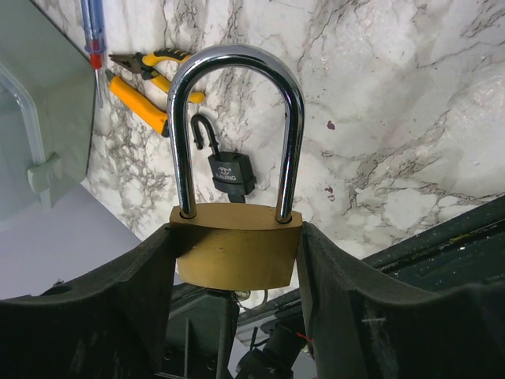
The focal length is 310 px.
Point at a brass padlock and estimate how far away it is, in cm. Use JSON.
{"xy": [237, 257], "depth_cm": 13.4}
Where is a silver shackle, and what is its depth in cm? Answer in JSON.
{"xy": [293, 126], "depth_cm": 10.4}
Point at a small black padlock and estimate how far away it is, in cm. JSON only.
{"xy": [230, 172], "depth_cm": 38.3}
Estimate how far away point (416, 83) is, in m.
0.231
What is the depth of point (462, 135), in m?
0.234
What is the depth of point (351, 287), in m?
0.075
